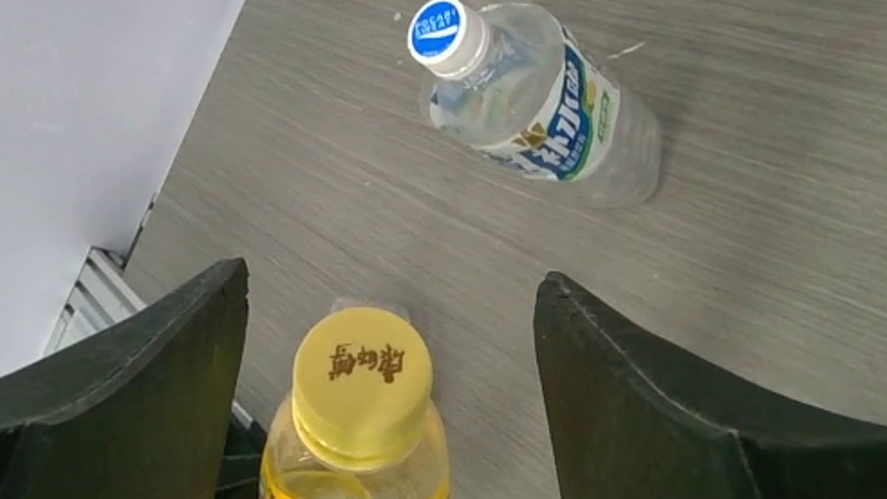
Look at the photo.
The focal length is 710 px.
Operator: Horizontally in the image, is the yellow bottle at pixel (354, 467) on the left or the right of the blue-labelled bottle at pixel (512, 87)?
Robot: Left.
Operator: which way does the cap at pixel (364, 371) need to move to get to the blue-labelled bottle at pixel (512, 87)? left or right?
Robot: Right.
Operator: Using the yellow bottle at pixel (354, 467) as the baseline, is the blue-labelled bottle at pixel (512, 87) farther from the camera or closer to it?
Robot: Farther.
Operator: Okay, so there's the blue-labelled bottle at pixel (512, 87). Is the cap at pixel (364, 371) farther from the camera than that, or closer?
Robot: Closer.
